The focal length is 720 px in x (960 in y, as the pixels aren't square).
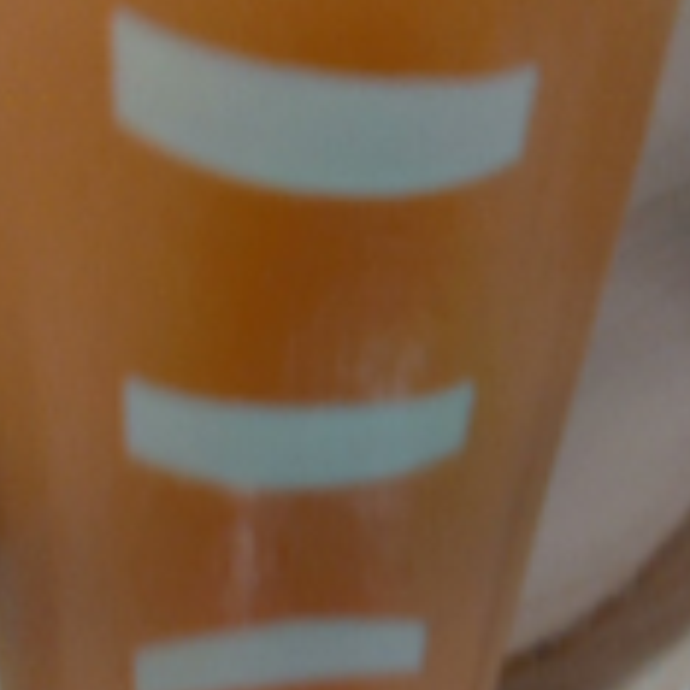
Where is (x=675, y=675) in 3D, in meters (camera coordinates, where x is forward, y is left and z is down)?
(0.095, -0.044, 0.033)

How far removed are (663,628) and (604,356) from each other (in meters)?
0.031

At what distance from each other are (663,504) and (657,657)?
15mm

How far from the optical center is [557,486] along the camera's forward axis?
0.093m

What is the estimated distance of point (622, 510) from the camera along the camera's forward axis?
95 millimetres

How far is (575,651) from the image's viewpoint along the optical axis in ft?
0.335

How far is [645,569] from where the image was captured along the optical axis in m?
0.099

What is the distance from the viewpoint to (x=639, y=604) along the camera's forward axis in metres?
0.098

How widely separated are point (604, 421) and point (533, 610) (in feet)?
0.082

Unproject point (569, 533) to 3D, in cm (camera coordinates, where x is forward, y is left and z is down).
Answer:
(9.6, -3.0, 1.9)

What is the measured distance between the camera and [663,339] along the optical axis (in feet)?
0.280

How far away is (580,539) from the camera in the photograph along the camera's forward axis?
0.097 metres

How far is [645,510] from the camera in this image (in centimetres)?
9.6

